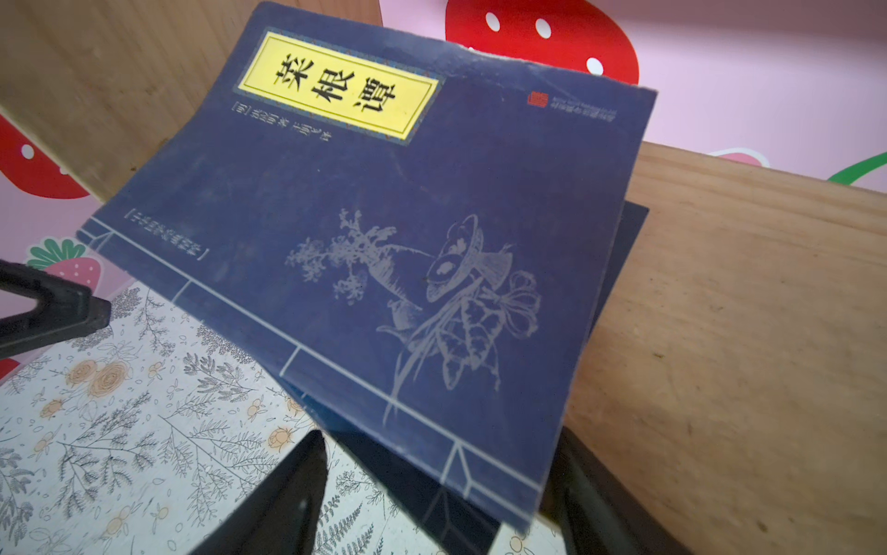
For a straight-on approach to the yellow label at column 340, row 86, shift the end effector 1.7 in left and 3.7 in up.
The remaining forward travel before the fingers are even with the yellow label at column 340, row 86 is 3.4 in.
